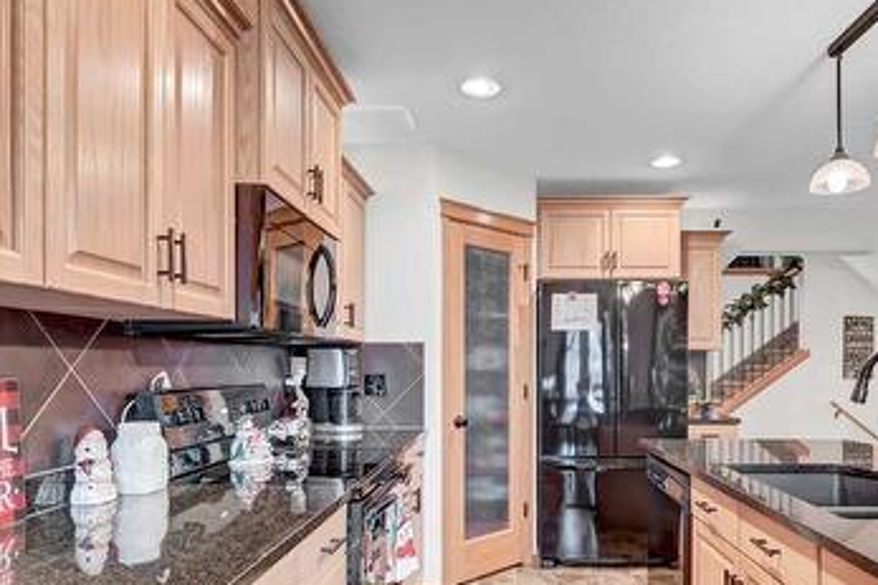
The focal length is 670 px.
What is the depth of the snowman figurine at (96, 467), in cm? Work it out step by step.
Endpoints: (90, 427), (93, 506)
Actual span ≈ 18.0 cm
Apparent span = √((93 - 90)² + (506 - 427)²) = 79 px
Distance from the camera = focal length · actual span / apparent span = 670 · 18.0 / 79 = 152.7 cm
